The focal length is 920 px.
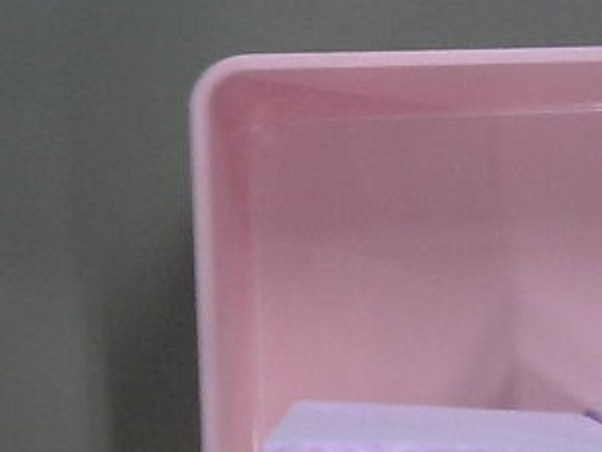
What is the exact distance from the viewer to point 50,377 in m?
0.35

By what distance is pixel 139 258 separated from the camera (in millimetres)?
351

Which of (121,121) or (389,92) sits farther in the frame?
(121,121)

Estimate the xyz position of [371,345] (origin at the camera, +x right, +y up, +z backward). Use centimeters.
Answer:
(2.7, -4.5, -34.6)

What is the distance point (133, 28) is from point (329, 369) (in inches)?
5.75

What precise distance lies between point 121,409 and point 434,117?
16.1cm

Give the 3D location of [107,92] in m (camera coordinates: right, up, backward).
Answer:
(-0.071, 0.049, -0.348)

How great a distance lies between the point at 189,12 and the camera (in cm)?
34.7

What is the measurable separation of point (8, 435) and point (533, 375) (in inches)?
7.83

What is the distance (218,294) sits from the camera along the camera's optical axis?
0.889 feet

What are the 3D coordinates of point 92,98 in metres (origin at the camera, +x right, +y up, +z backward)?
(-0.077, 0.047, -0.348)

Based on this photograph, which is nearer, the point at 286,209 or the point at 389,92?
the point at 389,92

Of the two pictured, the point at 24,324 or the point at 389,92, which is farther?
the point at 24,324

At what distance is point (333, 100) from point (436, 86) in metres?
0.04

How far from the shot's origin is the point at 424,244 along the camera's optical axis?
0.34 m

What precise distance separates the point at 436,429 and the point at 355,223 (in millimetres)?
178

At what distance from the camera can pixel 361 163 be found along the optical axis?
1.124ft

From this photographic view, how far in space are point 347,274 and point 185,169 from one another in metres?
0.07

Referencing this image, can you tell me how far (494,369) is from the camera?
1.134 feet

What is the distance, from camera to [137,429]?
0.35 metres

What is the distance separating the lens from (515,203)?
343mm
